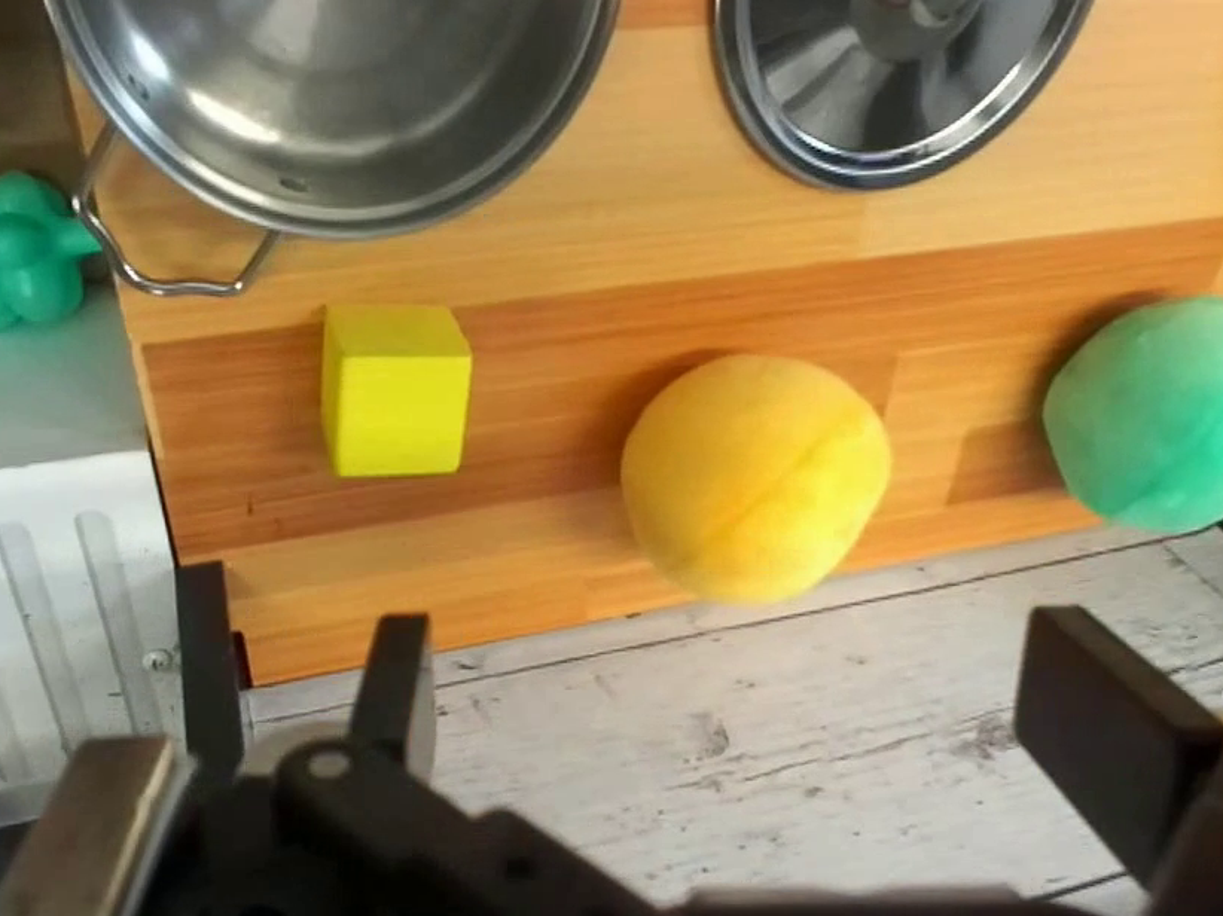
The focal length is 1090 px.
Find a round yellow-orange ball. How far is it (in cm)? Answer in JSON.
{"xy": [755, 476], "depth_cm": 24.3}
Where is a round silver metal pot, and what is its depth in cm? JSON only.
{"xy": [408, 165], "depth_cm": 21.9}
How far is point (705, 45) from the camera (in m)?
0.24
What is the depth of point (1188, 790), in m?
0.12
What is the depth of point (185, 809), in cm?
10.6
